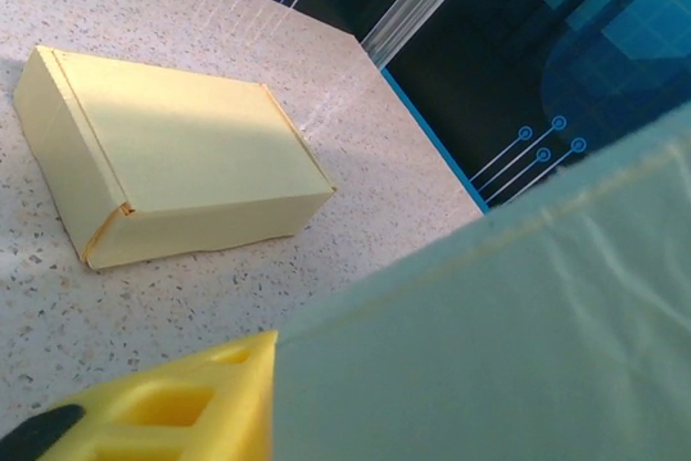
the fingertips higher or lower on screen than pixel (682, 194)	lower
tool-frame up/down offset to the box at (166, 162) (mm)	31 down
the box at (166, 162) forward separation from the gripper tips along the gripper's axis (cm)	14.8
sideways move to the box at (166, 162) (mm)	97 to the left
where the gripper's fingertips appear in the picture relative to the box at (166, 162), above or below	below
